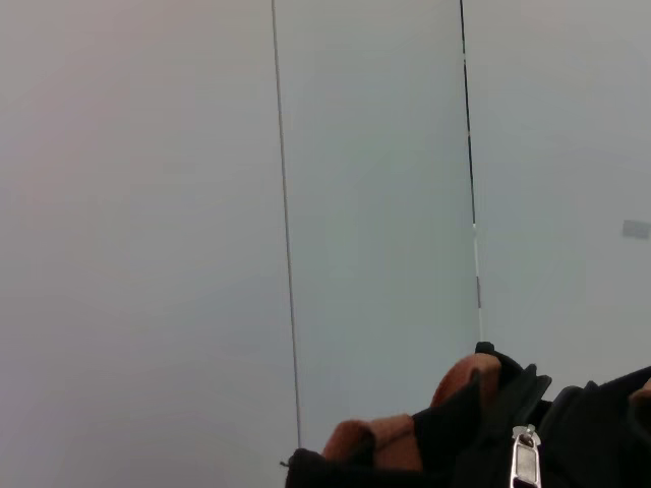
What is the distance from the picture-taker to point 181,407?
0.440 metres

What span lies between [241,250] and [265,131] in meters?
0.107

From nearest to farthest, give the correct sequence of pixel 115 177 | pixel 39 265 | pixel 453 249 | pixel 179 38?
pixel 39 265 → pixel 115 177 → pixel 179 38 → pixel 453 249

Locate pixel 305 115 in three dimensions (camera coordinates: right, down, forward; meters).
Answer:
(-0.012, -0.121, 0.570)

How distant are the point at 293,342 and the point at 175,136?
20.6 centimetres

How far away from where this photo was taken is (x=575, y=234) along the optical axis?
2.621 feet

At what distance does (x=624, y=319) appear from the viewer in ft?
2.524

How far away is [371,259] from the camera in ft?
2.142

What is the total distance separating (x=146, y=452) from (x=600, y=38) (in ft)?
2.316

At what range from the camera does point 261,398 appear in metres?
0.505

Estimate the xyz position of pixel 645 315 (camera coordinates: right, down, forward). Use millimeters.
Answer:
(394, 83, 755)

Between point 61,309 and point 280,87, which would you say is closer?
point 61,309

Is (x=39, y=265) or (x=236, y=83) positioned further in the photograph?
(x=236, y=83)

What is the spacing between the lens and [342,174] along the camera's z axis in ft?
2.019

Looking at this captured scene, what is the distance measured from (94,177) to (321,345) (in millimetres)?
269

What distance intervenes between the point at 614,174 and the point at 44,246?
668 mm

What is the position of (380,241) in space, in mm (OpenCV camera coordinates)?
(67, -6, 670)

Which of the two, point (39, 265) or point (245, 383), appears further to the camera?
point (245, 383)

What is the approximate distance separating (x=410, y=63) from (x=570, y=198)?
10.69 inches

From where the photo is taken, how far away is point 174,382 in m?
0.437

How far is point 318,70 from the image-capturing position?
0.591 metres

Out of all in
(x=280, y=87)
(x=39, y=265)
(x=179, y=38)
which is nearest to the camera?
(x=39, y=265)

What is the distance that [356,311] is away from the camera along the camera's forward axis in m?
0.625
